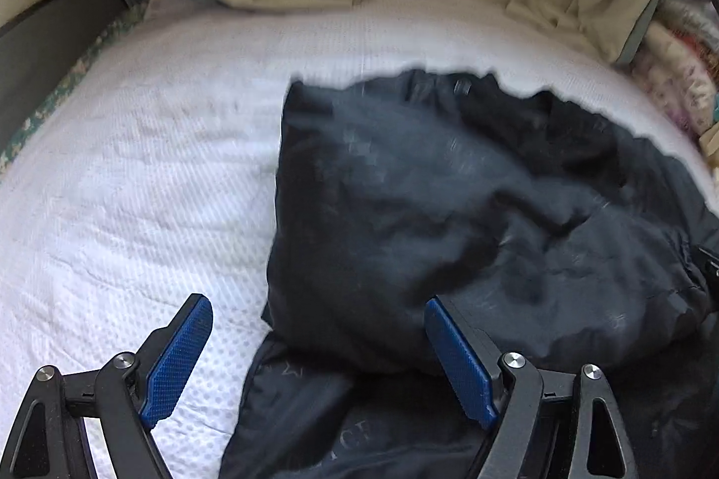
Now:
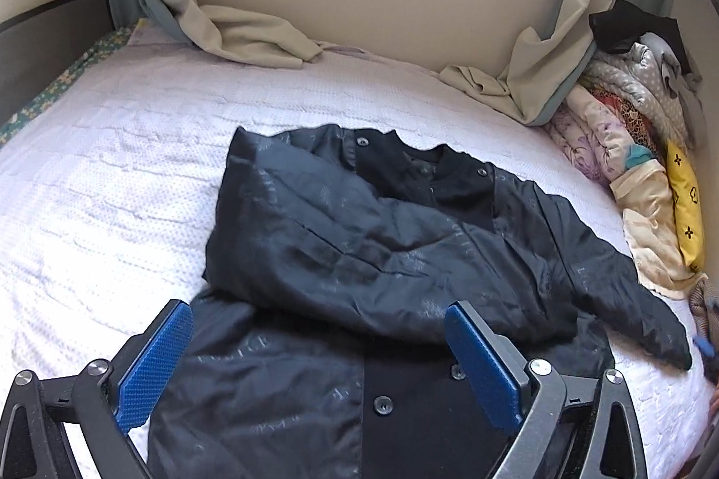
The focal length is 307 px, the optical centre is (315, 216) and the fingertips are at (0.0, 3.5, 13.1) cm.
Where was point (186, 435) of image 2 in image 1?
out of view
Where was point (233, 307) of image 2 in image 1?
[319, 382]
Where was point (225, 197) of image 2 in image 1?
[290, 182]
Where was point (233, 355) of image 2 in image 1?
[322, 459]
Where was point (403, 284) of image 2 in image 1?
[572, 288]
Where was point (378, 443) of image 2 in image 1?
out of view
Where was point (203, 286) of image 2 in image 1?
[266, 332]
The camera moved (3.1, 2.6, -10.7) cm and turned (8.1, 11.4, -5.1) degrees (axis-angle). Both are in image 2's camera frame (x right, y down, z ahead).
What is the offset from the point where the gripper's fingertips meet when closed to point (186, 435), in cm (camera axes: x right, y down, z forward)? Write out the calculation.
In image 1: out of view, so can't triangulate
Estimated depth ≈ 14.9 cm
Right of the camera ≈ -8.4 cm
Down from the camera ≈ 14.3 cm
Offset = (right, down, depth) - fingertips = (-8.4, 14.3, 14.9) - (0.0, 3.5, 13.1) = (-8.4, 10.8, 1.8) cm
If I closed now, would that point be between the fingertips? no
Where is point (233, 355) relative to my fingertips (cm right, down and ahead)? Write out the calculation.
In image 1: (322, 459)
Lens distortion: too large to triangulate
Estimated depth ≈ 19.8 cm
Right of the camera ≈ -5.9 cm
Down from the camera ≈ 9.9 cm
Offset = (right, down, depth) - fingertips = (-5.9, 9.9, 19.8) - (0.0, 3.5, 13.1) = (-5.9, 6.4, 6.7) cm
If I closed now, would that point be between the fingertips? no
